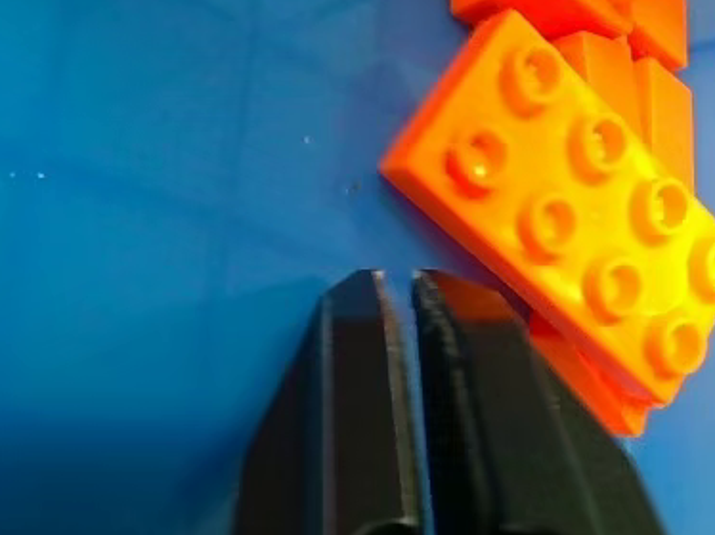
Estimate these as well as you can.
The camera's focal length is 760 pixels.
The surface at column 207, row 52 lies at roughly 100 mm from the camera.
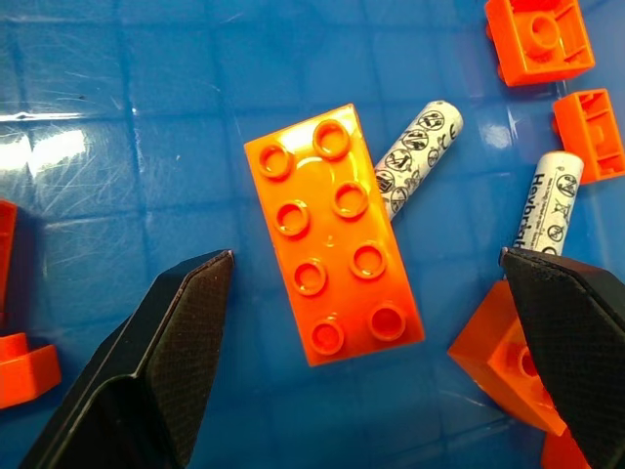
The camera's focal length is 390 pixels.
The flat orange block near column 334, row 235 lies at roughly 97 mm from the camera.
